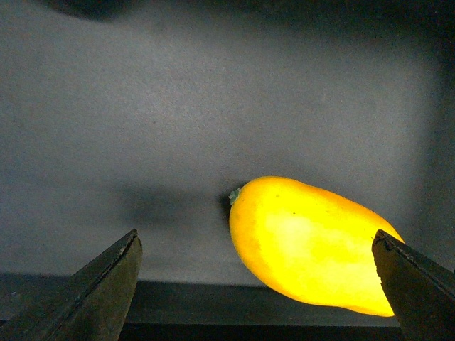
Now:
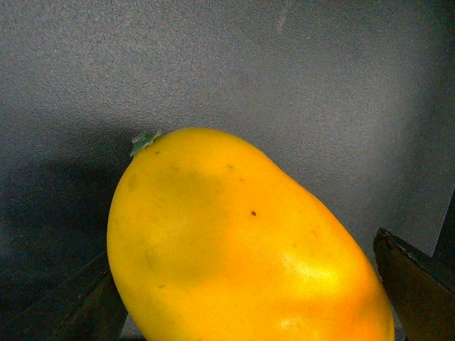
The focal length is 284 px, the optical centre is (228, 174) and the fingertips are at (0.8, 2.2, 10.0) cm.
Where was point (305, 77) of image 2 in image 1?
[342, 124]
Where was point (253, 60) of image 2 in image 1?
[310, 119]
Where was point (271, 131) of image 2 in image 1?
[326, 157]
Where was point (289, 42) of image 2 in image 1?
[330, 105]
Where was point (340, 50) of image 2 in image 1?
[362, 105]
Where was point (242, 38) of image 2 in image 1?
[302, 109]
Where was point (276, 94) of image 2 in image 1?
[326, 135]
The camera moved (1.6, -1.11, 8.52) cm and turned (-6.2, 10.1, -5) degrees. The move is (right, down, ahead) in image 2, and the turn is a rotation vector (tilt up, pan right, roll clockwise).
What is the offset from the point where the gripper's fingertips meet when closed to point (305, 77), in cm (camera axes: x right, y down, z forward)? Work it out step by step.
In image 1: (342, 124)
Lens distortion: small
With the camera's turn undone = (342, 124) rotated by (6.2, -10.1, 5) degrees = (294, 103)
Shift in y = 103 − 77 = 26 px
Pixels from centre = 103 − 174 = -71 px
Depth = (focal length × move down − pixels from centre × move ahead) ÷ shift = (284 × (-1.11) − (-71) × 8.52) ÷ 26 = (-315.24 − (-604.92)) ÷ 26 = 289.68 ÷ 26 = 11.1 cm
Right of the camera = (x − centre x) × depth ÷ focal length = (305 − 228) × 11.1 ÷ 284 = 3.0 cm
Down from the camera = (y − centre y) × depth ÷ focal length = (77 − 174) × 11.1 ÷ 284 = -3.8 cm
From the fingertips = (right, down, depth) − fingertips = (3.0, -3.8, 11.1) − (0.8, 2.2, 10.0) = (2.2, -6.0, 1.1) cm
Between the fingers? no
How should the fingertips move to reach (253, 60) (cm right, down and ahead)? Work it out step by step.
In image 1: (310, 119)
Lens distortion: small
With the camera's turn undone = (310, 119) rotated by (6.2, -10.1, 5) degrees = (265, 94)
Shift in y = 94 − 60 = 34 px
Pixels from centre = 94 − 174 = -80 px
Depth = (focal length × move down − pixels from centre × move ahead) ÷ shift = (284 × (-1.11) − (-80) × 8.52) ÷ 34 = (-315.24 − (-681.6)) ÷ 34 = 366.36 ÷ 34 = 10.8 cm
Right of the camera = (x − centre x) × depth ÷ focal length = (253 − 228) × 10.8 ÷ 284 = 1.0 cm
Down from the camera = (y − centre y) × depth ÷ focal length = (60 − 174) × 10.8 ÷ 284 = -4.3 cm
From the fingertips = (right, down, depth) − fingertips = (1.0, -4.3, 10.8) − (0.8, 2.2, 10.0) = (0.2, -6.5, 0.8) cm
Between the fingers? no
